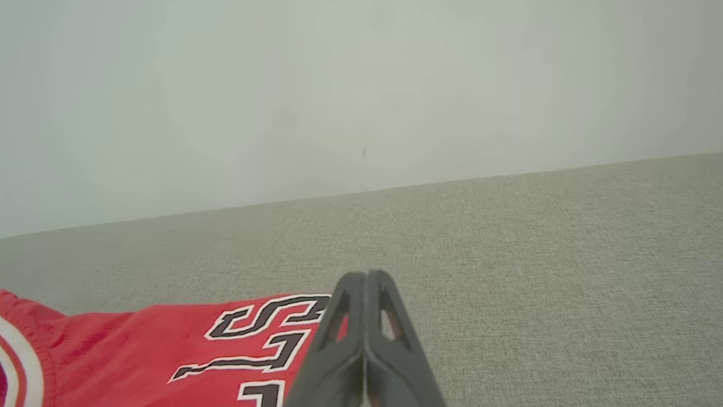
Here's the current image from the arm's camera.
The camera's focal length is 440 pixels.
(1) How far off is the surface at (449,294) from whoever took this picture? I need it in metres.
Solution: 0.263 m
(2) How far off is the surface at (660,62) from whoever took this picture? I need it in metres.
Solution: 0.516 m
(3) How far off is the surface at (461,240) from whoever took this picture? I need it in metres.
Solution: 0.320 m
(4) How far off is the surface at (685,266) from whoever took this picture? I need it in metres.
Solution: 0.248 m
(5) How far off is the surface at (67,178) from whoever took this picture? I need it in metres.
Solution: 0.708 m
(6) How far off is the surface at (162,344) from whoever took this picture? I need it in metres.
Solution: 0.227 m
